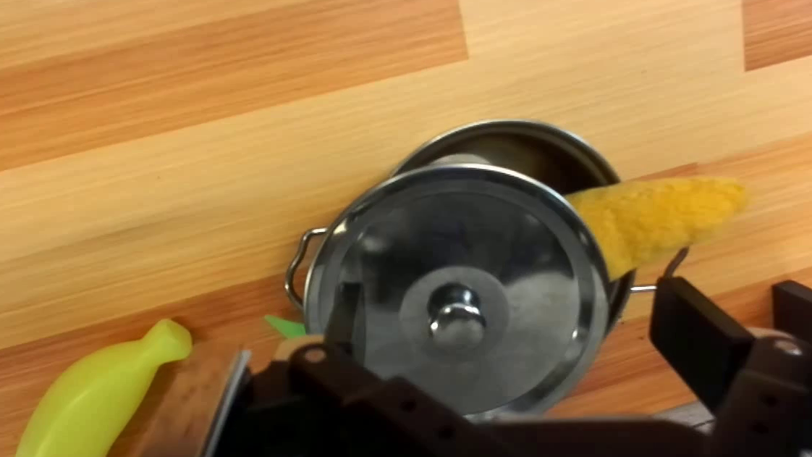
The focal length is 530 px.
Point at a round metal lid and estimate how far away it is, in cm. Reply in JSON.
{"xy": [464, 245], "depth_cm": 16.5}
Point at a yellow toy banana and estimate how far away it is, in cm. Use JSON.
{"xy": [88, 405], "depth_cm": 18.6}
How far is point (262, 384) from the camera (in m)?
0.11
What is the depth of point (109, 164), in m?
0.19
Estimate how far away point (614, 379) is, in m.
0.24
